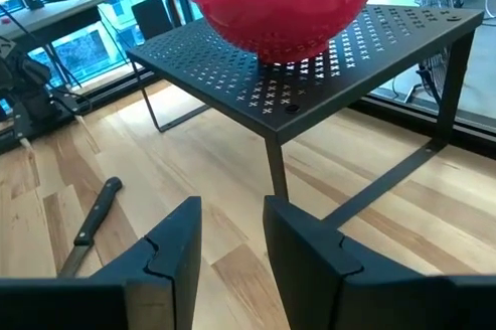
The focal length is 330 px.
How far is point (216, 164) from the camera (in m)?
0.418
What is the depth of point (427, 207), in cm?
28.8
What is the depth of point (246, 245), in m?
0.305
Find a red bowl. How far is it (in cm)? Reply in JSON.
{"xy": [279, 18], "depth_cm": 22.1}
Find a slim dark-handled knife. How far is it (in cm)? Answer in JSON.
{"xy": [85, 241], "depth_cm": 35.0}
